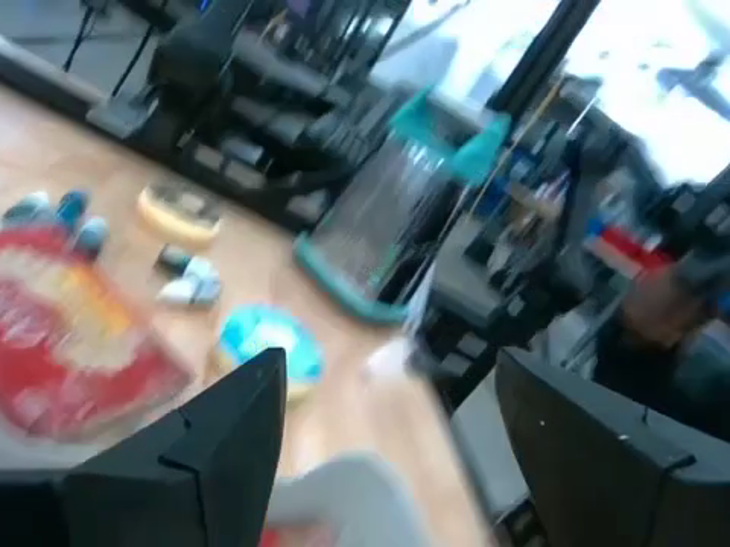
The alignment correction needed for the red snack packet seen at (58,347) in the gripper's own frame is 166 millimeters to the left and 71 millimeters down.
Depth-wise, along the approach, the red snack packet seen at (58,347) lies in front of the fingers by 141 millimeters.
